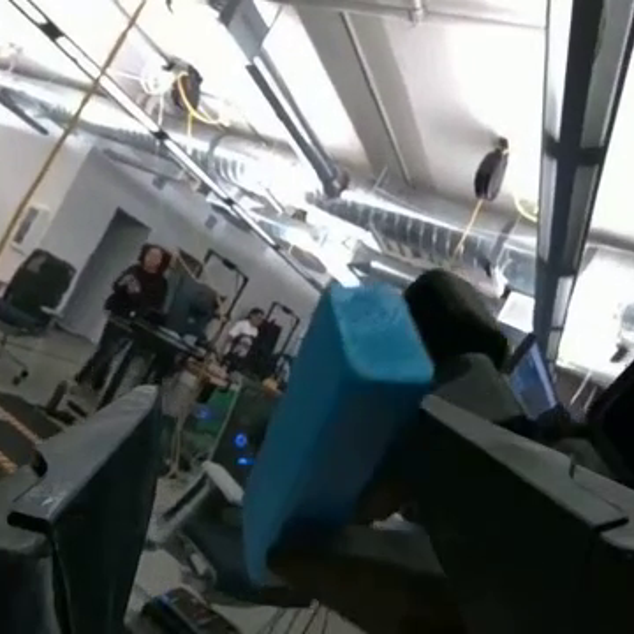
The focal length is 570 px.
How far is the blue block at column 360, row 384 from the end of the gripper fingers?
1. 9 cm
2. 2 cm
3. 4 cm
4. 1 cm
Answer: 2
